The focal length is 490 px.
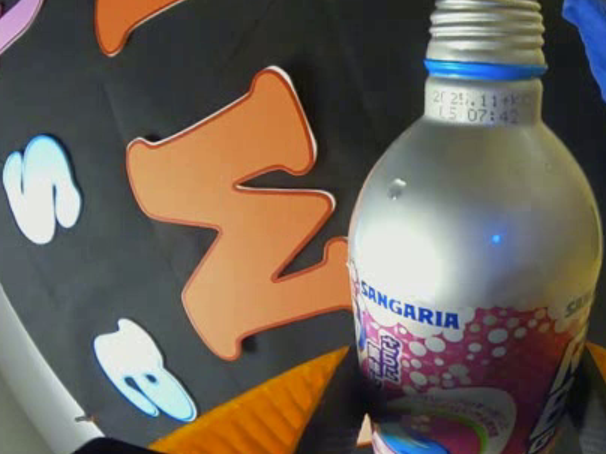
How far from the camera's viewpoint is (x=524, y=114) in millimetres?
89

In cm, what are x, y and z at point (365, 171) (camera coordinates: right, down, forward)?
(7.1, -7.2, 54.3)

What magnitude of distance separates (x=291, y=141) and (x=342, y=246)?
15.5 cm

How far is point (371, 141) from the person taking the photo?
53.8 cm

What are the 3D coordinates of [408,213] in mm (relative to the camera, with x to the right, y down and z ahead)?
(22, -3, 96)

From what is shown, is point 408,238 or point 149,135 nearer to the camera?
point 408,238

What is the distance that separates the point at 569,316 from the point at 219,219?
55.6 centimetres

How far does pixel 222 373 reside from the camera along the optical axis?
27.11 inches

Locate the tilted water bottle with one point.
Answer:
(474, 271)

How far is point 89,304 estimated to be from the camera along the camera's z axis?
0.80 metres

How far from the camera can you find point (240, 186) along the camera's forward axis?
604 millimetres

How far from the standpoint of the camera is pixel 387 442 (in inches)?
5.08

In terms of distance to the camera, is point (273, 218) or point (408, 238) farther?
point (273, 218)

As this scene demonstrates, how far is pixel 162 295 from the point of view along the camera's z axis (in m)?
0.70

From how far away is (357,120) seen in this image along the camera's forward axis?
0.54m

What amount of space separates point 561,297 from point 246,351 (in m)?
0.61

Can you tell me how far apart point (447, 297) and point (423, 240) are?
1.4cm

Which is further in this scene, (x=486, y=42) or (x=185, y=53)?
(x=185, y=53)
